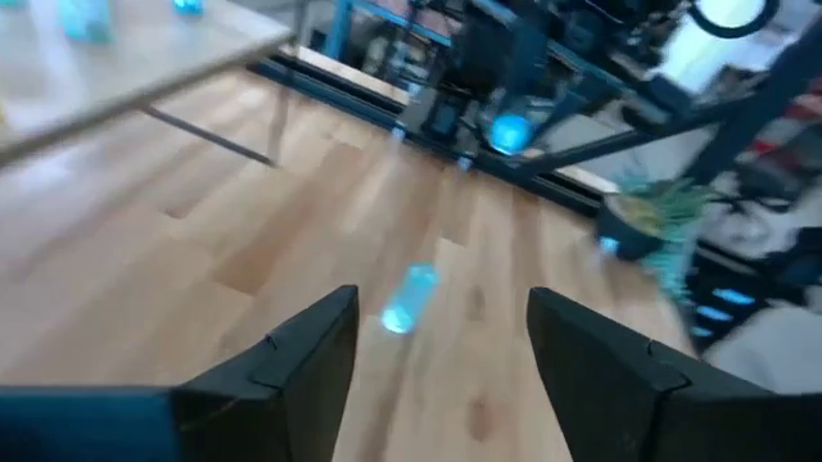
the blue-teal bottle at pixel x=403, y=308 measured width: 2.5 cm
